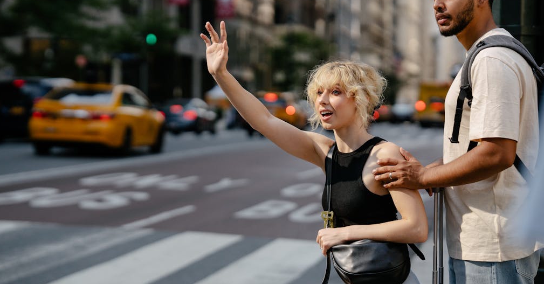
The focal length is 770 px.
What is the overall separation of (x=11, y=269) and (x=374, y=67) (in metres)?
4.26

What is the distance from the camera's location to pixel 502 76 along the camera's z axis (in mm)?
2404

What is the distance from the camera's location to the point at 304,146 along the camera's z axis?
3049 millimetres

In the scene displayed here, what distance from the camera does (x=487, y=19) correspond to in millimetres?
2666

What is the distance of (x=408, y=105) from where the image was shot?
56.7 m

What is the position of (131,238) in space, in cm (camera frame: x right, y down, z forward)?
(-140, 97, 773)

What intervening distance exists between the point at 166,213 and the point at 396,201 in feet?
22.8

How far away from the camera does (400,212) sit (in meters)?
2.73

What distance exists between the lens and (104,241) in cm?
752

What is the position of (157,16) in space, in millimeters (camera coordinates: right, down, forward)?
(-5250, -5747, 35298)

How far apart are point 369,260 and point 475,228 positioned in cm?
39

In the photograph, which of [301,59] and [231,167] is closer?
[231,167]

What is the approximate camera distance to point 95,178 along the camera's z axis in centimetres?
1296

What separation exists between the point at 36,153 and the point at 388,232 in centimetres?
1579

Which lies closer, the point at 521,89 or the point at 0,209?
the point at 521,89

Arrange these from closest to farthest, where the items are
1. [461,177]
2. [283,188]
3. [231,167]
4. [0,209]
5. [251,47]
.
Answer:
1. [461,177]
2. [0,209]
3. [283,188]
4. [231,167]
5. [251,47]

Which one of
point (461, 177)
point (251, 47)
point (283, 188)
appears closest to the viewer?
point (461, 177)

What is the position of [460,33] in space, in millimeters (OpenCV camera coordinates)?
(661, -381, 2683)

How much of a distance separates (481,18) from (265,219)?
6.64 meters

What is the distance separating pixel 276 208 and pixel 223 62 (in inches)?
277

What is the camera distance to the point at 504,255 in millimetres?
2500

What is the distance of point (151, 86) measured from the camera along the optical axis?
45.4 m
